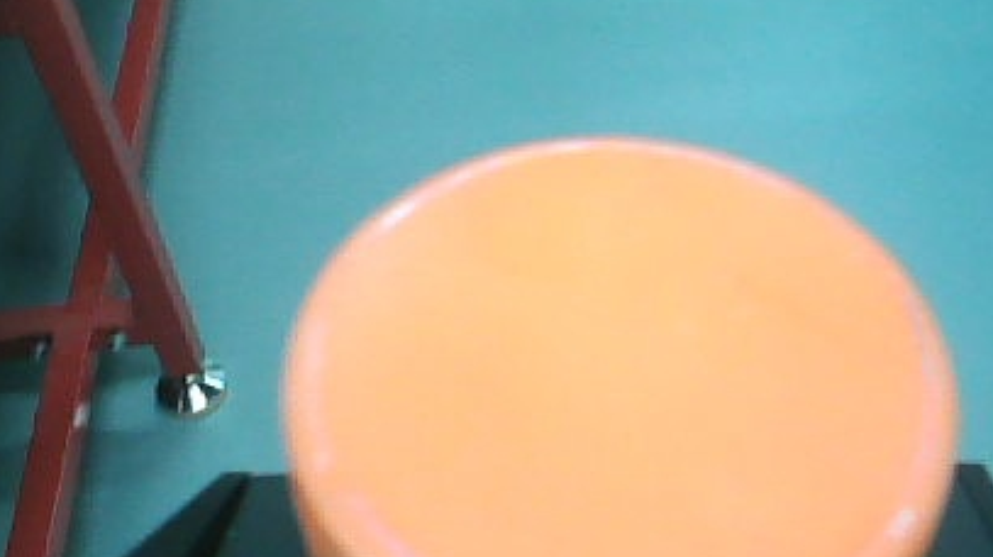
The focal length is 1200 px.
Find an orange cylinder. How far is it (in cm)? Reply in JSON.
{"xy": [620, 382], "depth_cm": 9.9}
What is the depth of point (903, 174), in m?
1.647
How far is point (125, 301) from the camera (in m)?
1.381
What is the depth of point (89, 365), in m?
1.346
